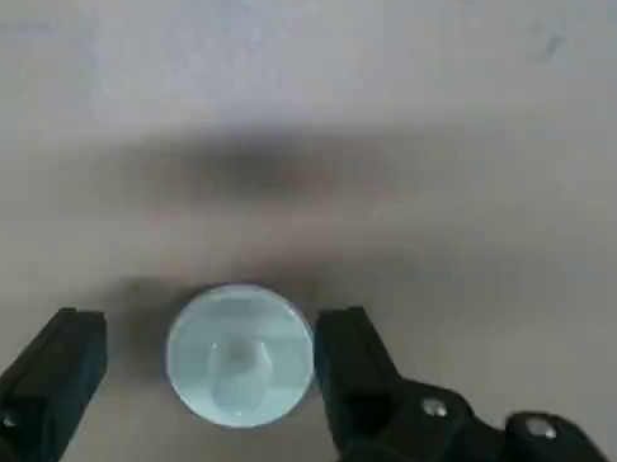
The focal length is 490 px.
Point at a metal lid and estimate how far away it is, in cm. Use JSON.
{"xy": [239, 354], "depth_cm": 20.5}
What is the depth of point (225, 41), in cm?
19.1
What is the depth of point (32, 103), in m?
0.195
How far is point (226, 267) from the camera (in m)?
0.201
